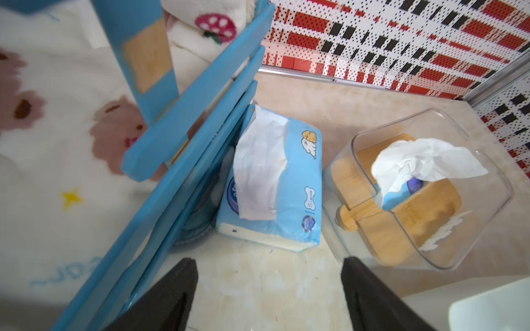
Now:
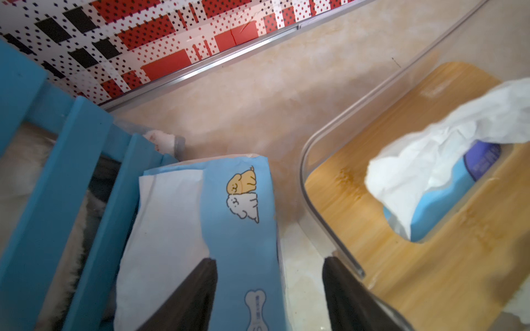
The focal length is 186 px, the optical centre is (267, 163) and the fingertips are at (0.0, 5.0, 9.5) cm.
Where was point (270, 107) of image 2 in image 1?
[312, 114]
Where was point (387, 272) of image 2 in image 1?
[369, 220]
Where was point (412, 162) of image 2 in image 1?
[390, 168]
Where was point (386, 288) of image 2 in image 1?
[368, 227]
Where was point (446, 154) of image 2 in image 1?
[401, 175]
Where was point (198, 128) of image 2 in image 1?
[262, 103]
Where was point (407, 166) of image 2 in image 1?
[389, 168]
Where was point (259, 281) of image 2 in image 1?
[312, 185]
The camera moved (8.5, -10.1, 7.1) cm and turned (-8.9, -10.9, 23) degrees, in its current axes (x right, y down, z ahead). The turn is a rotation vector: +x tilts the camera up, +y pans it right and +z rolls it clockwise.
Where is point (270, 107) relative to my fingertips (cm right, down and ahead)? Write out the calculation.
In image 1: (312, 114)
Lens distortion: small
Corrected for the turn = (312, 114) rotated by (8.9, 10.9, -23) degrees = (323, 55)
Shift in x = 323 - 270 = 53 px
Pixels from centre = 323 - 267 = 56 px
Depth = (focal length · move right - pixels from centre · move ahead) / shift = (186 · 8.5 - 56 · 7.1) / 53 = (1581 - 397.6) / 53 = 1183.4 / 53 = 22.3 cm
Right of the camera ≈ 0.4 cm
Down from the camera ≈ -6.3 cm
From the fingertips = (right, down, depth) - fingertips = (0.4, -6.3, 22.3) - (0.0, 5.0, 9.5) = (0.4, -11.3, 12.8) cm
Between the fingers? no
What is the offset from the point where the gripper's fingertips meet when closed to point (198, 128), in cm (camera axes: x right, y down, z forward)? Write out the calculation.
In image 1: (262, 103)
Lens distortion: small
Corrected for the turn = (262, 103) rotated by (8.9, 10.9, -23) degrees = (267, 70)
Shift in x = 267 - 198 = 69 px
Pixels from centre = 267 - 267 = 0 px
Depth = (focal length · move right - pixels from centre · move ahead) / shift = (186 · 8.5 - 0 · 7.1) / 69 = (1581 - 0) / 69 = 1581 / 69 = 22.9 cm
Right of the camera ≈ -8.5 cm
Down from the camera ≈ -4.0 cm
From the fingertips = (right, down, depth) - fingertips = (-8.5, -4.0, 22.9) - (0.0, 5.0, 9.5) = (-8.5, -9.0, 13.4) cm
Between the fingers? no
